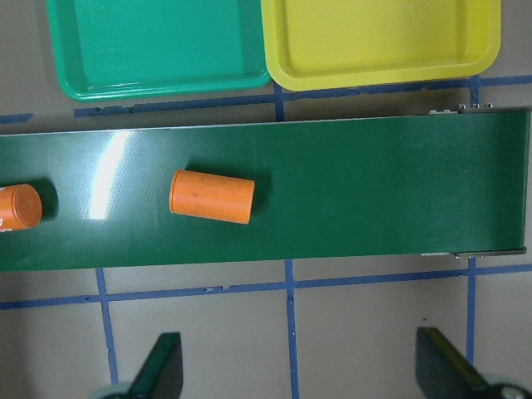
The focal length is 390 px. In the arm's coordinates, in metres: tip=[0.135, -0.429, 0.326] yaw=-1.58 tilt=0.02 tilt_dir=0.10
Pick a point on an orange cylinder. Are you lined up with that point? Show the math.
Orange cylinder: at (198, 194)
Going straight down, the gripper lands at: (279, 230)
Gap right in the image: about -0.081 m
Gap up in the image: about 0.042 m
Image right, in the arm's axes = (cos(yaw), sin(yaw)) = (cos(-1.58), sin(-1.58)) = (-0.009, -1.000)
Image up, in the arm's axes = (-sin(yaw), cos(yaw)) = (1.000, -0.009)
Move = gap right * image right + gap up * image up = -0.081 * (-0.009, -1.000) + 0.042 * (1.000, -0.009) = (0.043, 0.081) m
Target = tip + move = (0.135, -0.429) + (0.043, 0.081) = (0.178, -0.348) m
Length of the move = sqrt(0.043^2 + 0.081^2) = 0.092 m
Lined up (within 0.02 m)? 0.092 >= 0.02, so no
